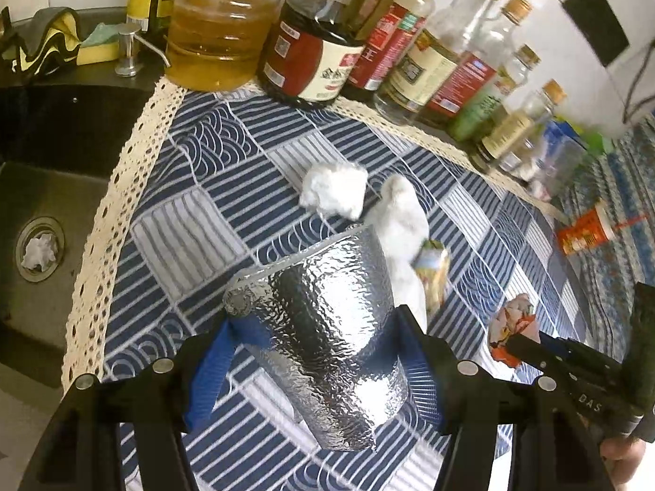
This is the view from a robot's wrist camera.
After spinning the image a full circle, would the blue patterned cloth at column 218, row 210 lie left or right of centre?
Answer: left
To look directly at the blue patterned cloth at column 218, row 210, should a person facing the camera head-on turn left or right?
Answer: right
